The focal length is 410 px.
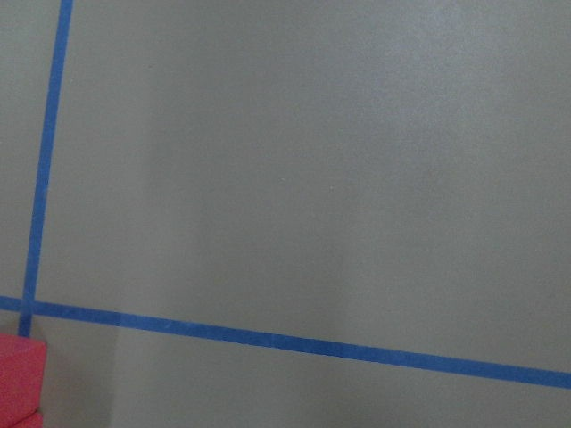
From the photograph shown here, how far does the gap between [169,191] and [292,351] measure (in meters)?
0.14

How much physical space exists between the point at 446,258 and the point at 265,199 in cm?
12.9

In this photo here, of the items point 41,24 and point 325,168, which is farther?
point 41,24

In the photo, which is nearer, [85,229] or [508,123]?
[508,123]

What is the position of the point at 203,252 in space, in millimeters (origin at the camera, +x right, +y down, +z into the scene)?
(-58, 29, 293)

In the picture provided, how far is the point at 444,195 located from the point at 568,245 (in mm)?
85

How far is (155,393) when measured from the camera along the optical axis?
0.955 feet

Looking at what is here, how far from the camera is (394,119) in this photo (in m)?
0.28

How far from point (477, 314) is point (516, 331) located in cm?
2.6

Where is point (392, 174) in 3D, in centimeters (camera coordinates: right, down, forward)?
(7.3, -2.6, 28.2)

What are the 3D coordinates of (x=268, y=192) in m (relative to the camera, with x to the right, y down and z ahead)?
(-0.012, -0.014, 0.291)

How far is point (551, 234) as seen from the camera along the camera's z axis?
0.27 metres

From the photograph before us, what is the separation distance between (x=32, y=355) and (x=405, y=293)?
26.2 centimetres

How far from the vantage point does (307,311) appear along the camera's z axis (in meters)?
0.28

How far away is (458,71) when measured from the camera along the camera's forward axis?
0.28 meters

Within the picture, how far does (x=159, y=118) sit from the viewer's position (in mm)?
303

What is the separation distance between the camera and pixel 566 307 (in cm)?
26.5

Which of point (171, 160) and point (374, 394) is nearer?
point (374, 394)

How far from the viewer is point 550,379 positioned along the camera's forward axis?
0.865 feet

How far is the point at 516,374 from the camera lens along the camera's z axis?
0.27 metres

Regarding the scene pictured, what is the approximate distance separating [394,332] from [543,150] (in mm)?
156
